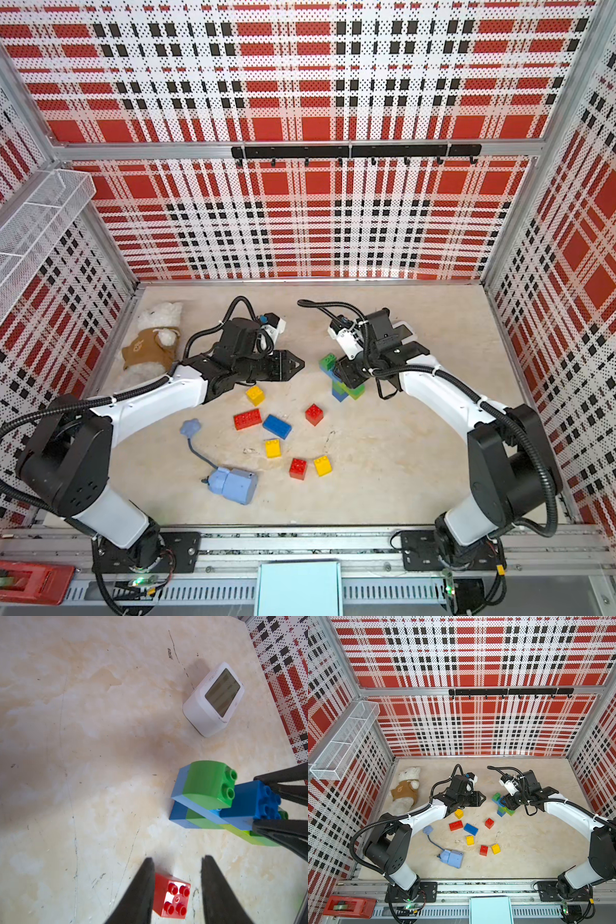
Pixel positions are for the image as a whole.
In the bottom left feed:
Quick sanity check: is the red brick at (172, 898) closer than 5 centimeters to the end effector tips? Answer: No
